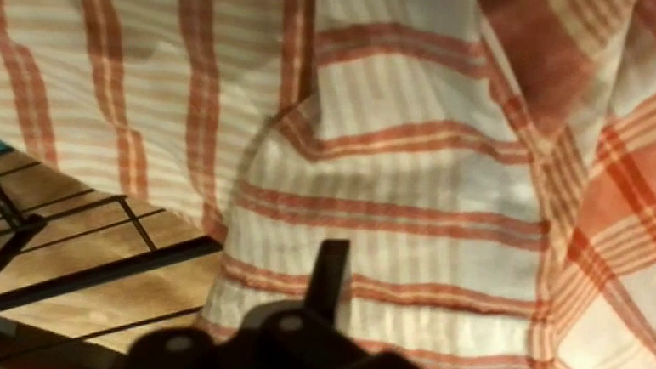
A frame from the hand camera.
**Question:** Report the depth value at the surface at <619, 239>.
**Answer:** The depth is 208 mm.

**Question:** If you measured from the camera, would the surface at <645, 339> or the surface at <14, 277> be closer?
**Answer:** The surface at <645, 339> is closest.

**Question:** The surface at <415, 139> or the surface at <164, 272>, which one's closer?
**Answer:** The surface at <415, 139>, by the look of it.

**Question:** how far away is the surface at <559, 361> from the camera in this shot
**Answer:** Approximately 231 mm.

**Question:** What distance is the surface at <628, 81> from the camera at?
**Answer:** Roughly 172 mm from the viewpoint.

